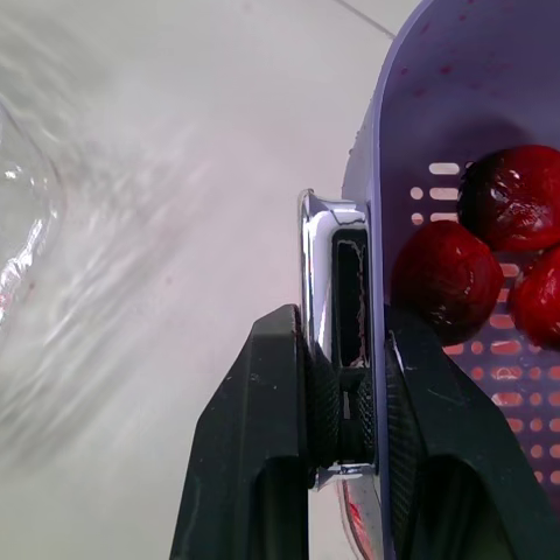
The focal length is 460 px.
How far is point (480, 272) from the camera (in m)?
0.111
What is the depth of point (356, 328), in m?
0.074
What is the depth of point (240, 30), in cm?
26.7
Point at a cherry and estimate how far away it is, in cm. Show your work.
Position in the image: (448, 279)
Opposite edges: (404, 247), (489, 313)
Span in the image = sqrt((489 - 404)^2 + (313 - 247)^2) = 108 px
Real span: about 2.7 cm
Depth = focal length * real span / span in the image = 460 * 2.7 / 108 = 11.5 cm
